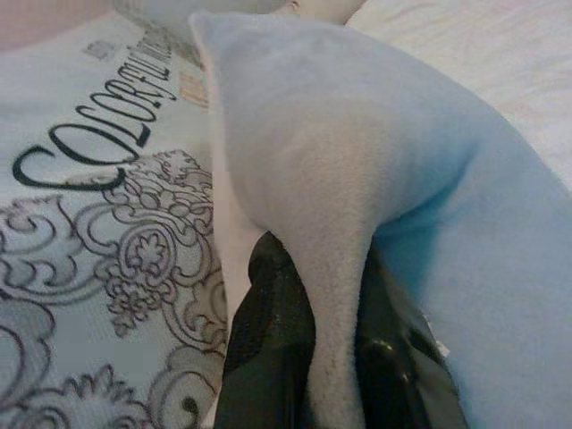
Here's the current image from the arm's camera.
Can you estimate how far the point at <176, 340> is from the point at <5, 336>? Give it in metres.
0.064 m.
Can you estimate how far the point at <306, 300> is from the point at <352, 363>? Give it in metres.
0.013 m.
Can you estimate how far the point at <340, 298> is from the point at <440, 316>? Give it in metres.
0.042 m.
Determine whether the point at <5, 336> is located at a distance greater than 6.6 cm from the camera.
Yep.
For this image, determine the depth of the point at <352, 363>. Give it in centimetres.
5.8 cm.
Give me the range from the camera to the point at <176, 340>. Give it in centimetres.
16.9 cm.
